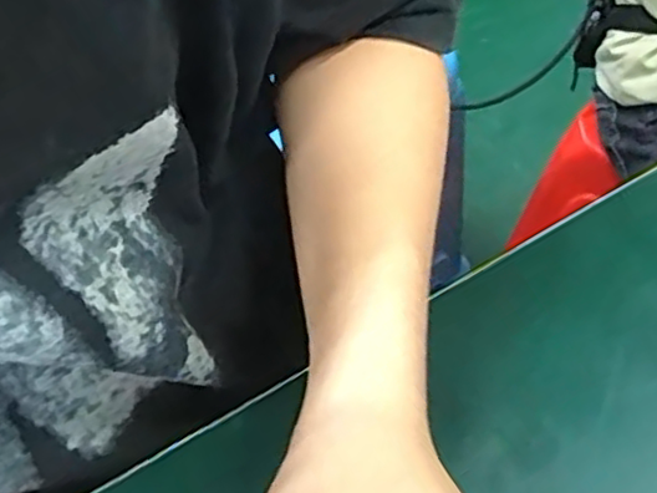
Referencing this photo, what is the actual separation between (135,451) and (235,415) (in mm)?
55

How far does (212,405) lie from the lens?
38.2 cm

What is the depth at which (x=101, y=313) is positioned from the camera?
0.899 feet

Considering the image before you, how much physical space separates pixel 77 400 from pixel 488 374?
0.172 m

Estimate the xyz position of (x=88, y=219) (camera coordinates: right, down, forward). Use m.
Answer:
(-0.084, -0.009, 0.285)

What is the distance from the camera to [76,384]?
0.321m

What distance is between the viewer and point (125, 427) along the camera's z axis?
348mm

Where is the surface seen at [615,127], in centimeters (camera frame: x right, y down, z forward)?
(28.8, -11.8, 75.6)

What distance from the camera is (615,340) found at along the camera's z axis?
13.57 inches

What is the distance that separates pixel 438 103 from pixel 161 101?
0.148 metres

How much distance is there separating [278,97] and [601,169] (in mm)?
561

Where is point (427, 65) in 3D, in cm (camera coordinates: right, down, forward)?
(4.7, -8.4, 36.3)

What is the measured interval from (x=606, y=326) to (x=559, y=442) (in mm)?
63

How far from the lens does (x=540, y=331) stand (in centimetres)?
34.8

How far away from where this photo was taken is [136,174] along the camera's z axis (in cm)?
28.7

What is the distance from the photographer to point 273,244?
0.426 metres

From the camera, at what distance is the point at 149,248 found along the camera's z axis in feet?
1.004
